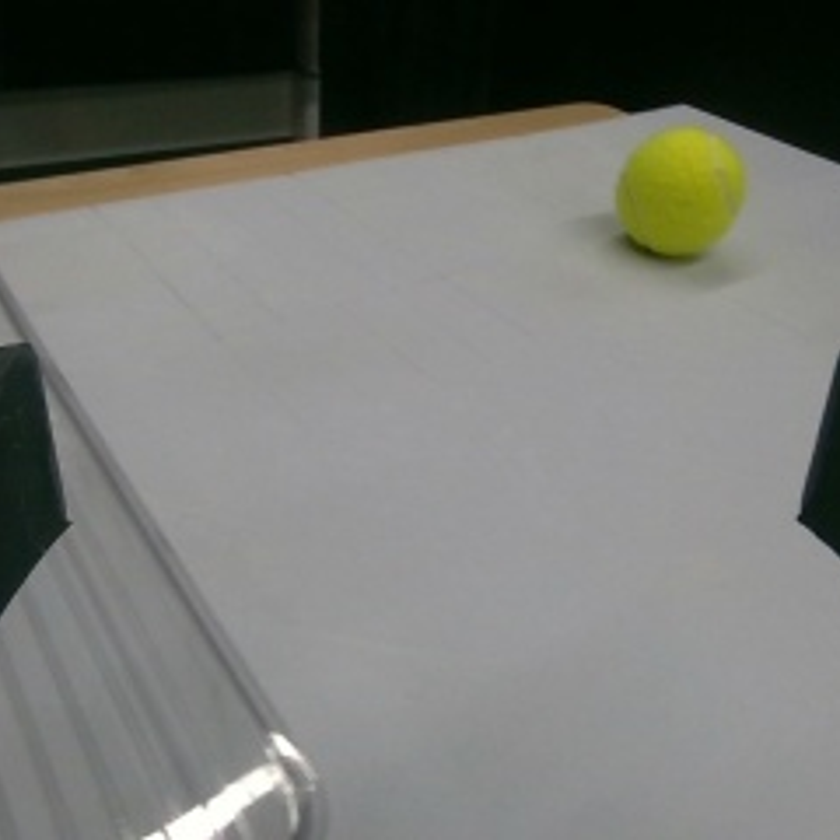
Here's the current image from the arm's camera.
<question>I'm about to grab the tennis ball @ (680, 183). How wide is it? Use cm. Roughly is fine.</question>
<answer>6 cm</answer>
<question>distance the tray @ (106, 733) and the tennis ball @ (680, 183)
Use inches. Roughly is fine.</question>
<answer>14 in</answer>
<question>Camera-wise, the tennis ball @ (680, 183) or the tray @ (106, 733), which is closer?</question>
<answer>the tray</answer>
